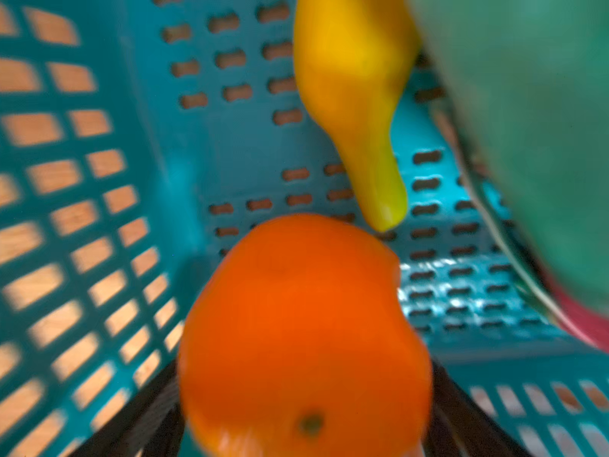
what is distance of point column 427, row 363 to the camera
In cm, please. approximately 7 cm
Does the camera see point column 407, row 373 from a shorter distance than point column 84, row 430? yes
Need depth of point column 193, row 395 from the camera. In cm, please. approximately 7 cm
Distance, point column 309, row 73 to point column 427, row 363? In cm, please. approximately 8 cm
